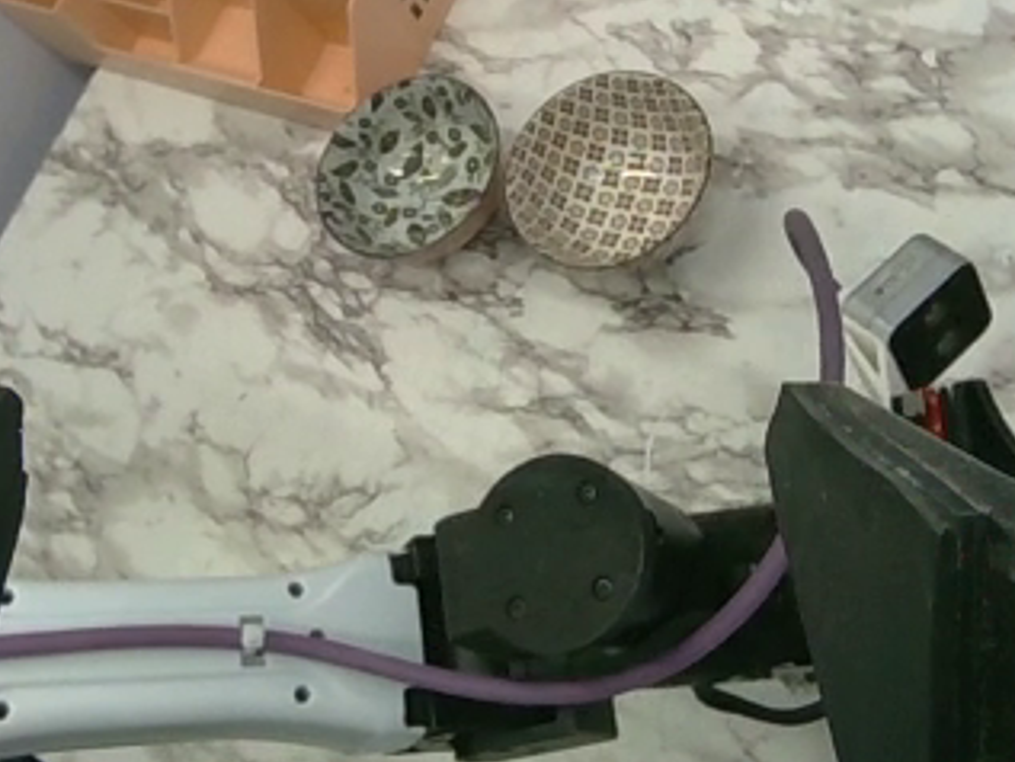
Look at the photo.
Q1. Getting the brown-patterned bowl seen at (609, 168) to the leaf-patterned bowl seen at (408, 174) means moving it which way on screen, right or left?
A1. Left.

Q2. With the gripper fingers opening to 200 millimetres, is the brown-patterned bowl seen at (609, 168) too wide to fit between them?
A2. No.

